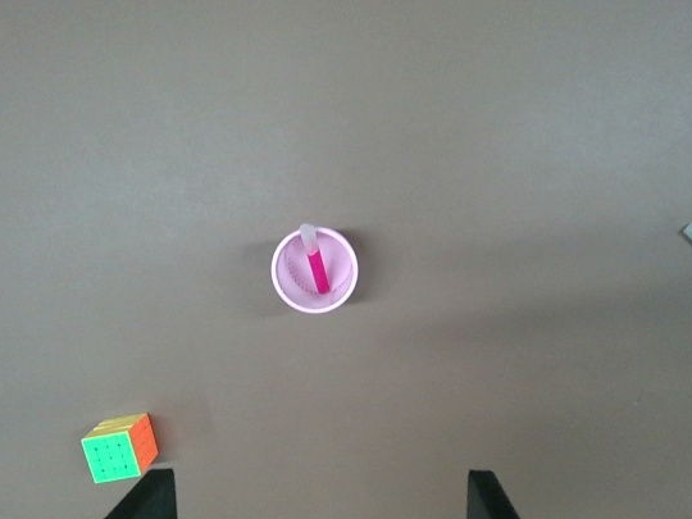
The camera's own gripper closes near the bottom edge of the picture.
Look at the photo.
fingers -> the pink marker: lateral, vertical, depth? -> 36 millimetres left, 114 millimetres up and 345 millimetres forward.
